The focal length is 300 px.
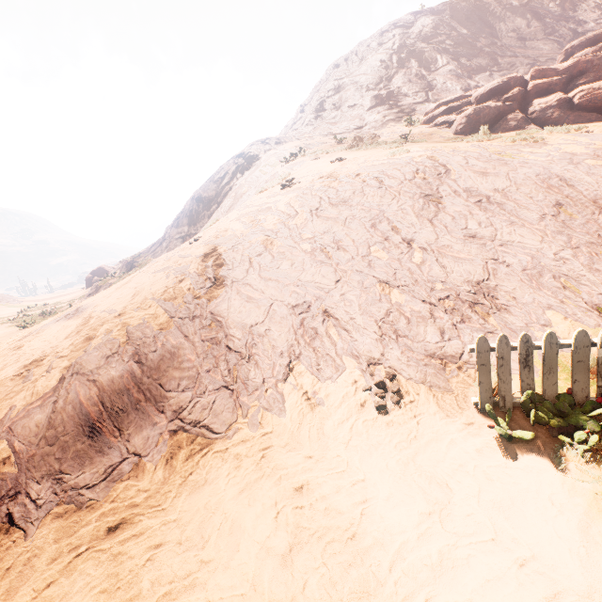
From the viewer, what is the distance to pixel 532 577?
2.09 metres

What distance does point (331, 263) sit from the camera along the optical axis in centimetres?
645

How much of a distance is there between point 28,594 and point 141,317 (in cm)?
370

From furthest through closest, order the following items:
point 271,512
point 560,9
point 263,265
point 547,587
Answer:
point 560,9 > point 263,265 > point 271,512 > point 547,587

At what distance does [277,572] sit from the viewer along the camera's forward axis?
2.44m

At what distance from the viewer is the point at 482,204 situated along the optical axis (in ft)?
23.3

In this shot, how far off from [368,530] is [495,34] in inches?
1847

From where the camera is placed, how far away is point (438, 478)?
301cm

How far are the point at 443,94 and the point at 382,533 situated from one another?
95.8 feet

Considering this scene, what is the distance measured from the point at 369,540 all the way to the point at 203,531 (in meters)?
1.58

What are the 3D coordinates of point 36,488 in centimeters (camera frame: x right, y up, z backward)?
(-301, -214, -343)

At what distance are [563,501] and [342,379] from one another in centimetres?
258

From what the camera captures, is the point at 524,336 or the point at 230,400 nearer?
the point at 524,336

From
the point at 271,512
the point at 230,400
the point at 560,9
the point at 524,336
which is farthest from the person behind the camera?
the point at 560,9

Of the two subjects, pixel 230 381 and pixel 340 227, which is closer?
pixel 230 381

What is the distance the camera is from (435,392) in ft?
13.6

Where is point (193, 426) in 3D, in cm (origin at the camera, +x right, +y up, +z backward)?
(-153, -178, -427)

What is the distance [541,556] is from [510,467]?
0.87 meters

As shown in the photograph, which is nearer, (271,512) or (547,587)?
(547,587)

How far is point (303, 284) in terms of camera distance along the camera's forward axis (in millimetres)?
6074

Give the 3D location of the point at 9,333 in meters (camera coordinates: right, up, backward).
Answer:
(-17.38, -1.94, -17.97)

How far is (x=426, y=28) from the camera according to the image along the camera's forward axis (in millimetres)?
29594

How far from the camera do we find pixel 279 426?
4.11 meters
